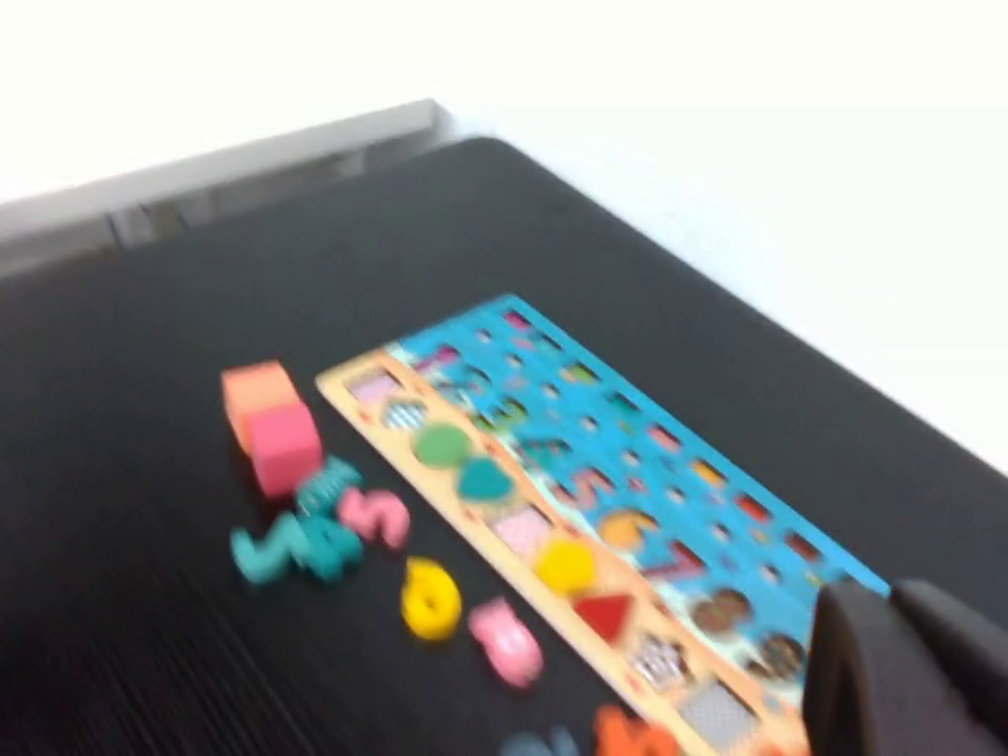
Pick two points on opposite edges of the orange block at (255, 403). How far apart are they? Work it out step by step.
Real size ≈ 4.2 cm
Opposite edges: (227, 415), (294, 388)
Apparent size = √((294 - 227)² + (415 - 388)²) = 72 px
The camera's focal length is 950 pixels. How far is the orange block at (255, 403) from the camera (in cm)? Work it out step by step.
Depth = focal length · real size / apparent size = 950 · 4.2 / 72 = 55.4 cm
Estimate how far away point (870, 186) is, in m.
0.614
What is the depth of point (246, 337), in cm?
63.0
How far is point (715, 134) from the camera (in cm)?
68.8
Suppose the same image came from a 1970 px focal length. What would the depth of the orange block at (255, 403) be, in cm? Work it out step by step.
Depth = focal length · real size / apparent size = 1970 · 4.2 / 72 = 114.9 cm
